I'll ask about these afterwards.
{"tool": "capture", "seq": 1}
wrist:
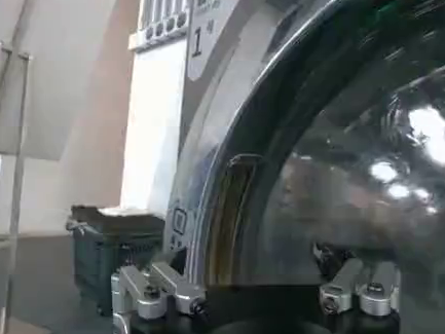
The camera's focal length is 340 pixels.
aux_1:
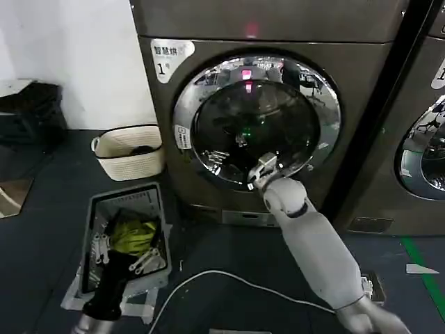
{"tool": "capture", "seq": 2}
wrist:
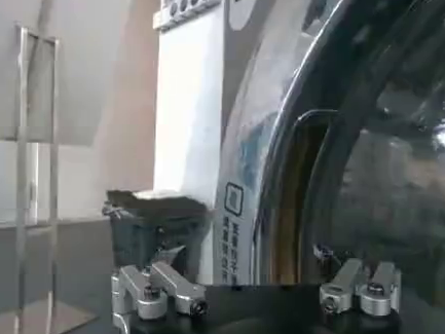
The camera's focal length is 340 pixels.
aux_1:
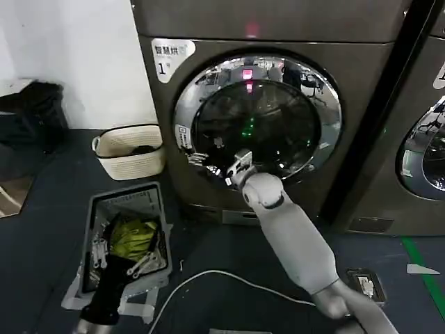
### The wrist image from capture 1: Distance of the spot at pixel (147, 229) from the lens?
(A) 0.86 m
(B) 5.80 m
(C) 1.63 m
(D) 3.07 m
C

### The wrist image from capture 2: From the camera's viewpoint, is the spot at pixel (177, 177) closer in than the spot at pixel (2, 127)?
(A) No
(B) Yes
A

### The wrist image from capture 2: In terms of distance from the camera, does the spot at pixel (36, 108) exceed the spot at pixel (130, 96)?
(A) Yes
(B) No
B

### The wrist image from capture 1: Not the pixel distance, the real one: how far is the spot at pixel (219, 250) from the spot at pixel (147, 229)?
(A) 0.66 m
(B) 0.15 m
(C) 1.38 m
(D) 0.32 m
C

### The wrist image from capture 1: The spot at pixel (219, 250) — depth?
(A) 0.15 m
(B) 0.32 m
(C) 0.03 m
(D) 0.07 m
B

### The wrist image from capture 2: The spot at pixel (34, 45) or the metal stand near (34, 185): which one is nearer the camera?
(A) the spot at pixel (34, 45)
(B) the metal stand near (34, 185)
A

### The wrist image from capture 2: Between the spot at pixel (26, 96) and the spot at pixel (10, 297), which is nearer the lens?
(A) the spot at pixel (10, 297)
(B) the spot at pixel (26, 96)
B

